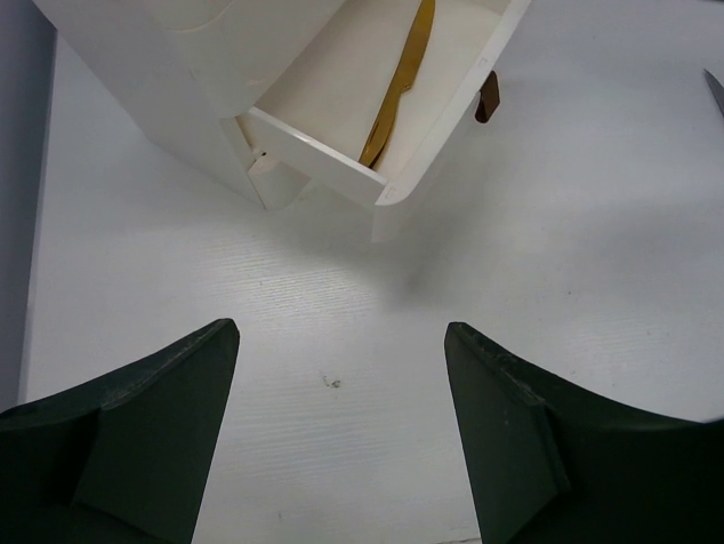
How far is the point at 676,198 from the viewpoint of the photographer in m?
0.435

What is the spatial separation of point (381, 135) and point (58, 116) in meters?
0.385

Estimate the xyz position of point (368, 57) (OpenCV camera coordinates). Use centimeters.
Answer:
(0.6, -18.9, 39.5)

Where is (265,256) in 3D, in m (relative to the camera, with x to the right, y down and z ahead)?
(-0.094, -0.015, 0.435)

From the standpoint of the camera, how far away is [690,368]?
0.388 metres

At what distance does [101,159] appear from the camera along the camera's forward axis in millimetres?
476

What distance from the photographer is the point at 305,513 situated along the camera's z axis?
14.41 inches

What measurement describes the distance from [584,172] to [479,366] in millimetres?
407

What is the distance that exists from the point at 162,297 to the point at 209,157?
0.466 ft

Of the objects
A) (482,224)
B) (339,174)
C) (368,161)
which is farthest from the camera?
(482,224)

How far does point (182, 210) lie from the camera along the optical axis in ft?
1.487

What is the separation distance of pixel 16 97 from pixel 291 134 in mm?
402

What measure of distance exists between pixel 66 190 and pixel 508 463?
0.525 meters

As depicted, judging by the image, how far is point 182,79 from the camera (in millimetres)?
277

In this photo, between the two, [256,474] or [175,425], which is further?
[256,474]

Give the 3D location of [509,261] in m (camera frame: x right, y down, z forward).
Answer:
(0.140, -0.010, 0.424)

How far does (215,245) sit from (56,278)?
16.3cm

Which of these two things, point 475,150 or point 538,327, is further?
point 475,150

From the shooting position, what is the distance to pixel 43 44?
525 mm

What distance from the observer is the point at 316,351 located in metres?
0.406

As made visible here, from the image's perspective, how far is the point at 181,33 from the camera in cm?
23.5

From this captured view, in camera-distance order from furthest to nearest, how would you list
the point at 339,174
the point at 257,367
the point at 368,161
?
the point at 257,367, the point at 368,161, the point at 339,174

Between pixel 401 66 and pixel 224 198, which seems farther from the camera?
pixel 224 198
